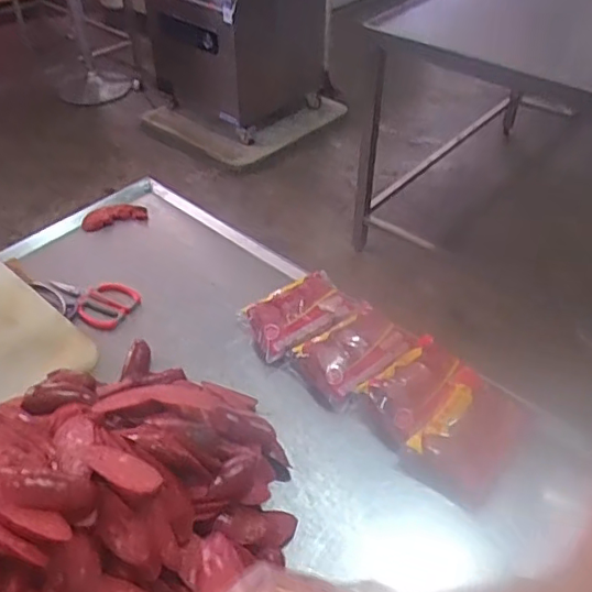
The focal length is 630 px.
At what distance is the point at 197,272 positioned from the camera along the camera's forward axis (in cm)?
94.3

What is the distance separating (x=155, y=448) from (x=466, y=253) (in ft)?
4.657

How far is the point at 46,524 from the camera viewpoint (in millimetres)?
479

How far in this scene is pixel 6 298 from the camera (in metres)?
0.857

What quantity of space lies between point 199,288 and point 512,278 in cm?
119.6

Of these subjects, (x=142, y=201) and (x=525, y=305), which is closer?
(x=142, y=201)

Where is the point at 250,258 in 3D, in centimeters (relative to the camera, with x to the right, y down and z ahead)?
(-6.9, -5.8, 95.8)

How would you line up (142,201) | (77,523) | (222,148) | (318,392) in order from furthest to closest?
(222,148) > (142,201) > (318,392) > (77,523)

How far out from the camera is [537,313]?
74.39 inches

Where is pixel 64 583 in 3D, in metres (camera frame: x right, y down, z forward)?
(-0.179, 0.222, 0.486)

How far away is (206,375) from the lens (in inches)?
31.81

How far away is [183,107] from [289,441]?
2350 millimetres

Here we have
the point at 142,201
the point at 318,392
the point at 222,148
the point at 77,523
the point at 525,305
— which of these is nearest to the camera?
the point at 77,523

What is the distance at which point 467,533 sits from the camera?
2.118ft

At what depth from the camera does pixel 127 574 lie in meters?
0.524

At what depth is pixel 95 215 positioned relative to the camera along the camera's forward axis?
3.342 ft

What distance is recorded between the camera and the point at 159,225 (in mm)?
1022

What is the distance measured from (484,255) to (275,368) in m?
1.180

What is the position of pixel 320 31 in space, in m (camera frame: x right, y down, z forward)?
(0.104, -1.107, 2.632)

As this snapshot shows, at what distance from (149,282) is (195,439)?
367mm

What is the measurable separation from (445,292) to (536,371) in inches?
16.35

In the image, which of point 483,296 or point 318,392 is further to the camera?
point 483,296

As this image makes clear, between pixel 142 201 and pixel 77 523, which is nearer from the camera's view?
pixel 77 523
